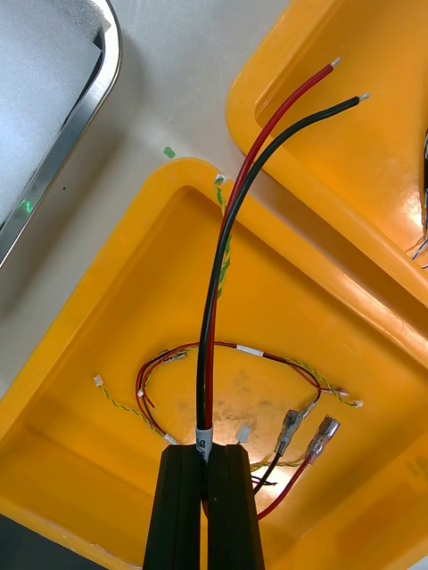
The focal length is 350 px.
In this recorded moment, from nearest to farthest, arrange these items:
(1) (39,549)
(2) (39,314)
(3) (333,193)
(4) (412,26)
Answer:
(3) (333,193), (4) (412,26), (2) (39,314), (1) (39,549)

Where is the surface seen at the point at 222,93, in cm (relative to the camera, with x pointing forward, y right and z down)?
(23.6, 1.1, -12.9)

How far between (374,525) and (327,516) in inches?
2.14

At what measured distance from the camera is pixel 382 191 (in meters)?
0.25

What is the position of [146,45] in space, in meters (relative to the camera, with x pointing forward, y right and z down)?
(0.227, -0.039, -0.156)

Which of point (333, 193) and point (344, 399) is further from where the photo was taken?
point (344, 399)

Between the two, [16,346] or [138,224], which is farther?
[16,346]

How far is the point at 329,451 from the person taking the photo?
0.33 m

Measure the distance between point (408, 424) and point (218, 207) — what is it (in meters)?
0.27

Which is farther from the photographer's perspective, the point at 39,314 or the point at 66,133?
the point at 39,314

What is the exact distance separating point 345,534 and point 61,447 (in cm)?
27.7

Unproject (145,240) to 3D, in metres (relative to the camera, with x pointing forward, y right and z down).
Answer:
(0.206, -0.035, -0.026)

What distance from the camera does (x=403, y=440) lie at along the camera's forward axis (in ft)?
1.05

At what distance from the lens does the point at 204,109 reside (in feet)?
0.78

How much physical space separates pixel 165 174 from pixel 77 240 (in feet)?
0.38

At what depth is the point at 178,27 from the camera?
22.3 cm

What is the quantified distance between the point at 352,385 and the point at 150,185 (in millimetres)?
238

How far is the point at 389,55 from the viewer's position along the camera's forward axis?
0.22m

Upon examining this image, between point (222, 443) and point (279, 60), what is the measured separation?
0.982 ft

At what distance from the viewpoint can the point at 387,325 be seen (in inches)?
8.48

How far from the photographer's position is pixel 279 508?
351mm

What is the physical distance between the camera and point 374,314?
213mm

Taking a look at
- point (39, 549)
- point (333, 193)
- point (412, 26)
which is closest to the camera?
point (333, 193)
